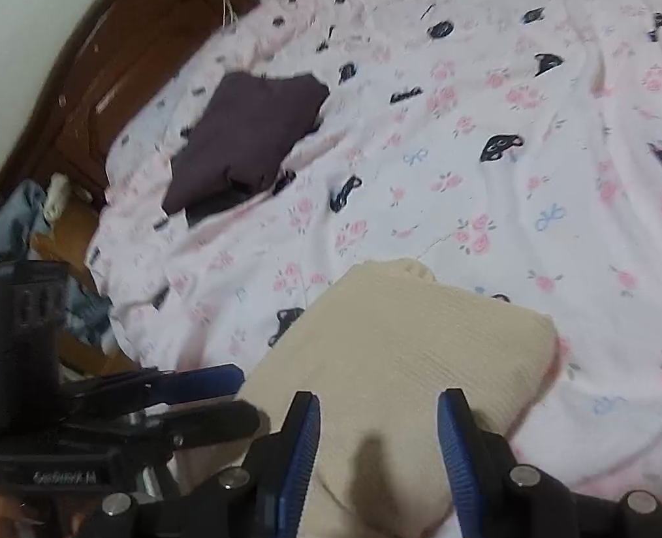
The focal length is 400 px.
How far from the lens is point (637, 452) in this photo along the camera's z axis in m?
0.096

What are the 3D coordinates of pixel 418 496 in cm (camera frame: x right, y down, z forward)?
(3.0, 8.1, 12.5)

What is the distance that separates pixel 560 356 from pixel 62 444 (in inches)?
8.29

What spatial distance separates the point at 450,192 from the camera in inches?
9.60

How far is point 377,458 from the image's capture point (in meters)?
0.140

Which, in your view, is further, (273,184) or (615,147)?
(273,184)

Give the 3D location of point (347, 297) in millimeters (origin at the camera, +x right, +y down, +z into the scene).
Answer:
(8, 14, 200)

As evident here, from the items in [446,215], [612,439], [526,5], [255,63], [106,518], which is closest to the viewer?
[106,518]

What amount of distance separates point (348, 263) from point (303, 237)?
64 mm

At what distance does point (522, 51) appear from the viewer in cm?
28.9

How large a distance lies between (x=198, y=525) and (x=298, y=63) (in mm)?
715

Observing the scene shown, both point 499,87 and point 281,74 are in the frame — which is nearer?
point 499,87

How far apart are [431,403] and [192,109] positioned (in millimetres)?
795

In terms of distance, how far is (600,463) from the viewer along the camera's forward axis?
10.3 centimetres

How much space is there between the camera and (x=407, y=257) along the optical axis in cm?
22.2

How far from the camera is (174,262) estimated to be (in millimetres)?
410

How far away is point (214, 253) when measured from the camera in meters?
0.380
